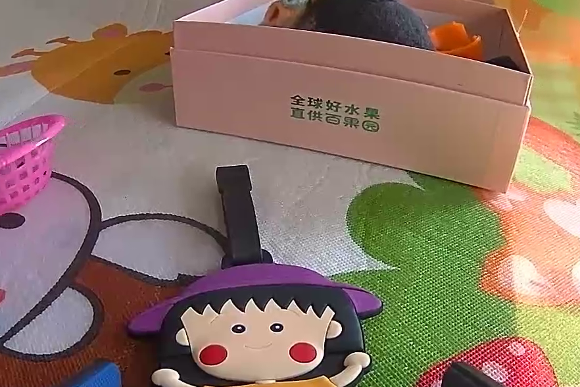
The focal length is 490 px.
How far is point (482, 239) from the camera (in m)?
0.217
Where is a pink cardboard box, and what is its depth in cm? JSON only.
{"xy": [398, 106], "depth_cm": 23.9}
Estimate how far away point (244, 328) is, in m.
0.164
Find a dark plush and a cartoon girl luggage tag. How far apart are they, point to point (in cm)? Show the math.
Dark plush: pixel (369, 11), depth: about 26.2 cm
Cartoon girl luggage tag: pixel (260, 341), depth: about 16.0 cm
Difference in the image plane: about 17.9 cm
Depth difference = 26.2 - 16.0 = 10.2 cm
Distance = sqrt(difference in the image plane^2 + depth difference^2) = sqrt(17.9^2 + 10.2^2) = 20.6 cm
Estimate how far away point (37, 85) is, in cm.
37.2
